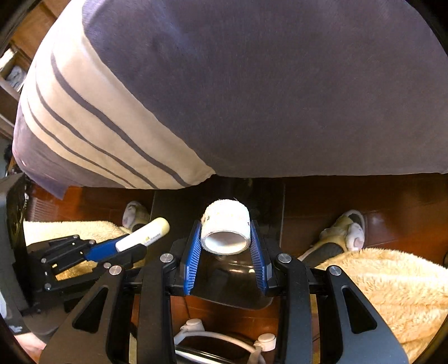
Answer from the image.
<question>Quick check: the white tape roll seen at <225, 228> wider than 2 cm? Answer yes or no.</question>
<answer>Yes.</answer>
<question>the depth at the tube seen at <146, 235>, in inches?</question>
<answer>6.3 in.</answer>
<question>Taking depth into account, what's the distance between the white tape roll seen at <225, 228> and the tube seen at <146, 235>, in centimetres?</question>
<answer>10.4 cm.</answer>
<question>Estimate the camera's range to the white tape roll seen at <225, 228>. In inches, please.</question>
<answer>4.0 in.</answer>
